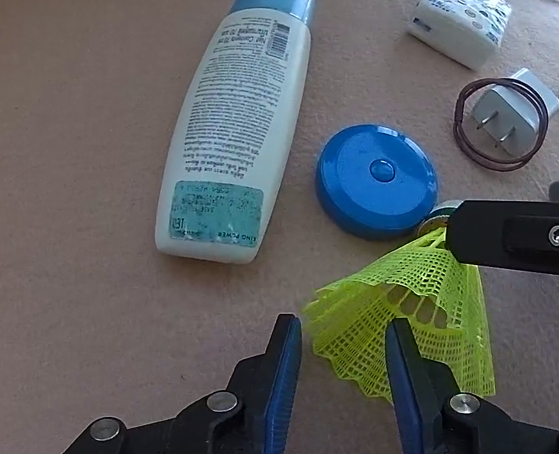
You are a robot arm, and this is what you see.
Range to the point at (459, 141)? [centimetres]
It's about 17.6 cm away.
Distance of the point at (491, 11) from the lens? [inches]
That's 7.6 in.
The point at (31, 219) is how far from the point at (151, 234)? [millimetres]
approx 56 mm
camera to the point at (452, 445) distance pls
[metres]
Estimated at 0.063 m.
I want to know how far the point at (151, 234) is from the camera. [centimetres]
The point at (151, 234) sits about 14.4 cm away.
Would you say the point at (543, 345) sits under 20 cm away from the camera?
yep
